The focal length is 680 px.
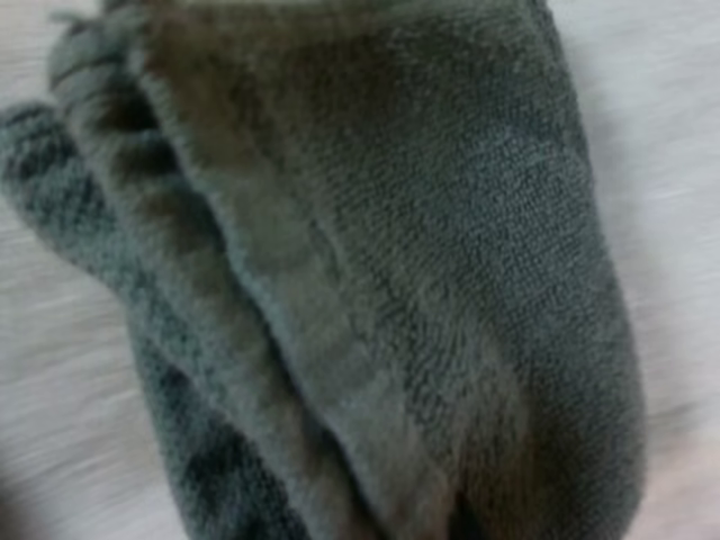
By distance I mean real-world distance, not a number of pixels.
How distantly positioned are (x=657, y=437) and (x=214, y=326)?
0.571 ft

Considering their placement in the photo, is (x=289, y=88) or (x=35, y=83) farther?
(x=35, y=83)

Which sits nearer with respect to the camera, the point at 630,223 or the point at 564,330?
the point at 564,330

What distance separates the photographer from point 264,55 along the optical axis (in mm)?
124

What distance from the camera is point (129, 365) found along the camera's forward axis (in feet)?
0.65

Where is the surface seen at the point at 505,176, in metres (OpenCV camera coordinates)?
(0.027, -0.022, 0.142)

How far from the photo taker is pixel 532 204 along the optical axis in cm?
14.3

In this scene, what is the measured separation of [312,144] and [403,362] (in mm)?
43

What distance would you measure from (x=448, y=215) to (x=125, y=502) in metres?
0.14

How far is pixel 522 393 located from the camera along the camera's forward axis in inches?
5.31

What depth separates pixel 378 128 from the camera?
5.15 inches

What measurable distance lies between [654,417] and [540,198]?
0.12 meters

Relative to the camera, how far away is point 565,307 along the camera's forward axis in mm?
143

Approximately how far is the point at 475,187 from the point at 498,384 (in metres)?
0.04

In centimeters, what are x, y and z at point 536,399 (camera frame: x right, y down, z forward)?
(3.2, 2.4, 13.7)

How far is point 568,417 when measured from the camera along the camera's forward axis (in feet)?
0.46

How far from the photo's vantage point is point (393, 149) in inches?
5.19

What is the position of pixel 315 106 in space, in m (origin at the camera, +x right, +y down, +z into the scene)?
(-0.011, -0.032, 0.126)

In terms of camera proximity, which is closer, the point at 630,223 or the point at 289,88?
the point at 289,88

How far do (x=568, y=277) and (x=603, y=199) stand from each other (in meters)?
0.08

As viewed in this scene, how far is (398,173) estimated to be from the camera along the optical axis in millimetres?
131
